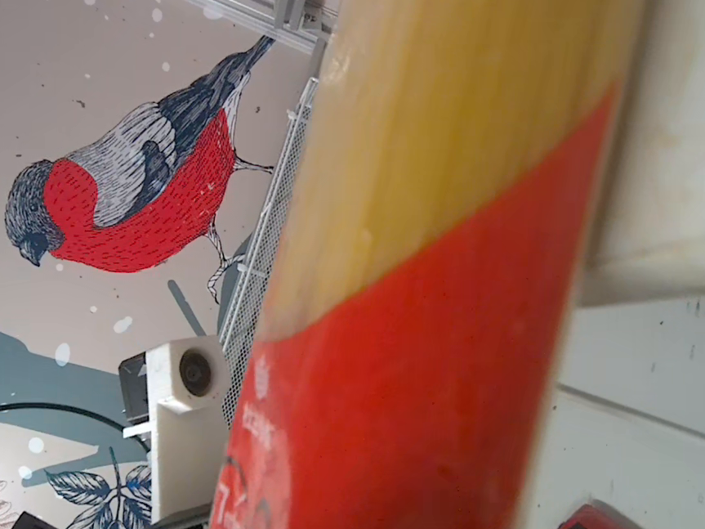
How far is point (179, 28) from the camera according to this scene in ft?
2.290

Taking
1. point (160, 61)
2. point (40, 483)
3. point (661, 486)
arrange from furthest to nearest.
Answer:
point (160, 61)
point (40, 483)
point (661, 486)

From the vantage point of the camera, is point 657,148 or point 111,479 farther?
point 111,479

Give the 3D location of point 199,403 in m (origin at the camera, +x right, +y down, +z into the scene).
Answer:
(-0.072, 0.061, 0.251)

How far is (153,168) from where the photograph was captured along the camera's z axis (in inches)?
26.72

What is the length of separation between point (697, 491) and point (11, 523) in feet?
2.277

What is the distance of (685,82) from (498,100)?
19mm

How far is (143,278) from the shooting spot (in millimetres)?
666

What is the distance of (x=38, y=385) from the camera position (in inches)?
24.70

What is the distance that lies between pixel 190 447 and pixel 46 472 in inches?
19.43

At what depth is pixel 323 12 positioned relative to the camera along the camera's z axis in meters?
0.703

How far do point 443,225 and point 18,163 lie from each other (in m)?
0.718

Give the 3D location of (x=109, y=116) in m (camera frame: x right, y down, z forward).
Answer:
(-0.302, -0.170, 0.671)

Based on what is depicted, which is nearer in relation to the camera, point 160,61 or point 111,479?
point 111,479

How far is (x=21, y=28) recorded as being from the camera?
65.3cm

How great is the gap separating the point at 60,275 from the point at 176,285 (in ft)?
0.450

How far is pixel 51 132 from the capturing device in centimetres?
65.4

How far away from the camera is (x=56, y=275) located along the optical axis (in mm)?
643

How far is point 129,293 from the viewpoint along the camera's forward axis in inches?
26.02

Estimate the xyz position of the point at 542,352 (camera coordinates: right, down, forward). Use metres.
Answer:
(0.022, 0.010, 0.065)

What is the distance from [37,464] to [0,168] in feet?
1.092

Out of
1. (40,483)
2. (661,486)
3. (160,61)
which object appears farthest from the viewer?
(160,61)

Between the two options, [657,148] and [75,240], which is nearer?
[657,148]
